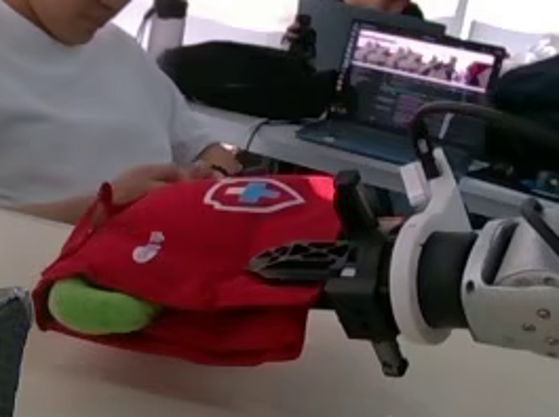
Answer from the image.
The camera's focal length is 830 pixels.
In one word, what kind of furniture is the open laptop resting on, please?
Table

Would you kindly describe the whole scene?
A robotic gripper is holding a red fabric bag with a white-outlined shield and a blue cross on it, and a green object shows at the bag's opening. A person in a white top sits behind it, and an open laptop and some dark items are in the background.

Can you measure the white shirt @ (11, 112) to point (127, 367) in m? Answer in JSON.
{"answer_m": 0.58}

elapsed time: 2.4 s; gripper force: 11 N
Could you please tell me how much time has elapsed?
The elapsed time is 2.4 s.

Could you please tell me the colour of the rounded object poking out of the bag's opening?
The rounded object is bright green.

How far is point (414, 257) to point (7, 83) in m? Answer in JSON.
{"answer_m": 0.69}

